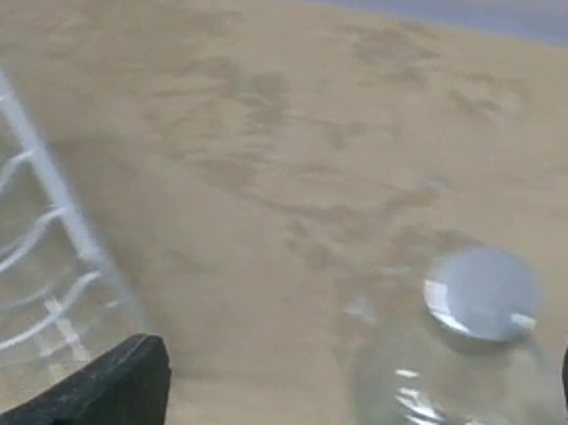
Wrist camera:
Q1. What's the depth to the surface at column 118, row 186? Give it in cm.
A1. 57.7 cm

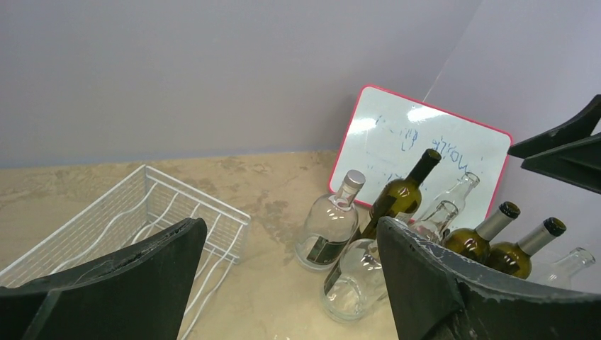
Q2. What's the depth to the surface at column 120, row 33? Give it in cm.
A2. 51.8 cm

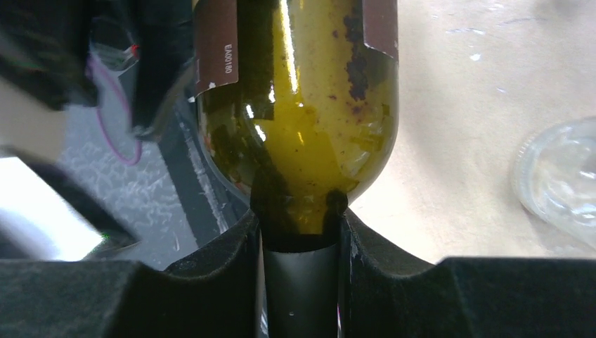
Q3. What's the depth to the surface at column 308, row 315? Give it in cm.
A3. 10.6 cm

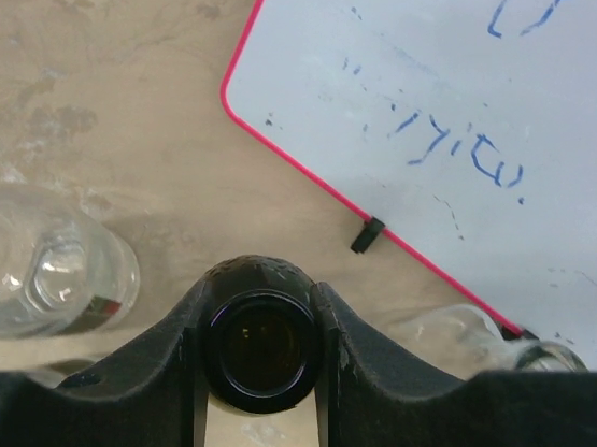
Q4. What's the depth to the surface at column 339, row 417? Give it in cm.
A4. 9.5 cm

